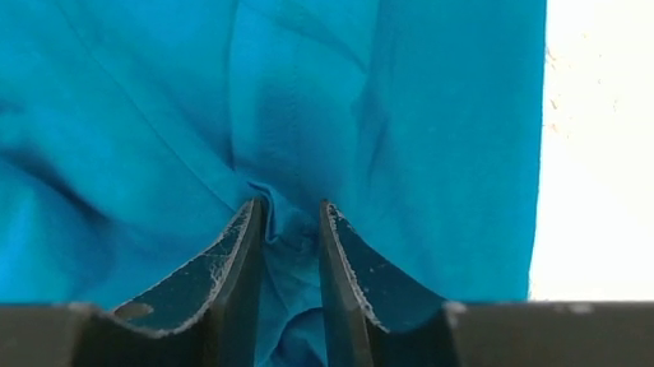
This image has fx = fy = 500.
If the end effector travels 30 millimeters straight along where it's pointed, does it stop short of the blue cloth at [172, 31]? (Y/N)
Y

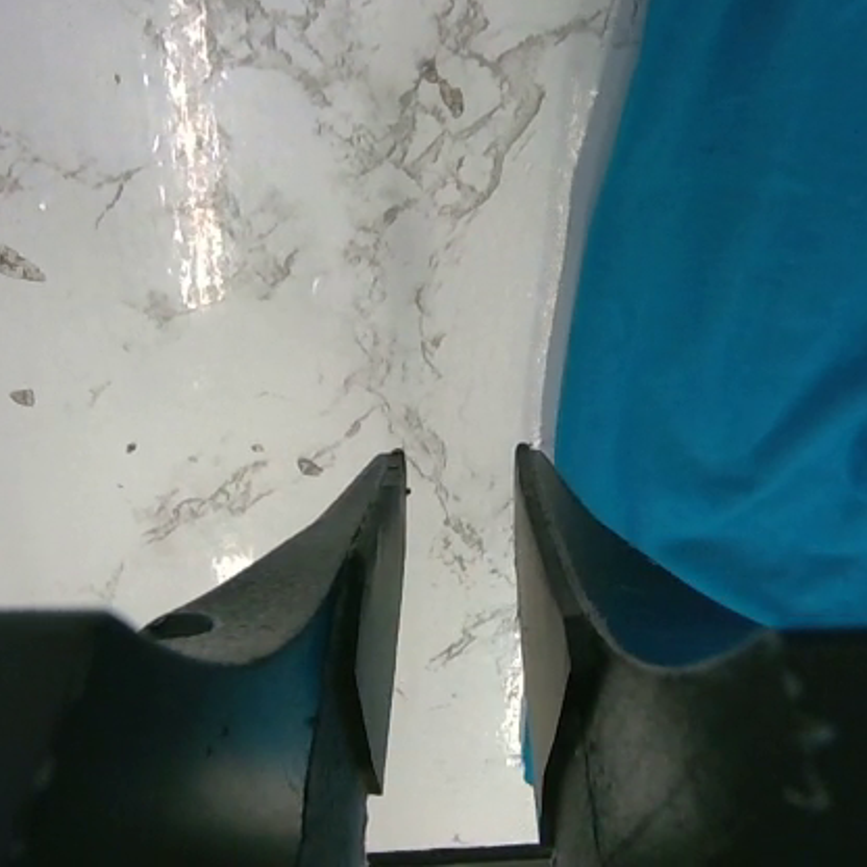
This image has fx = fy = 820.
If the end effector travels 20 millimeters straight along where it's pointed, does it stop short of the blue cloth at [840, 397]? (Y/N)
Y

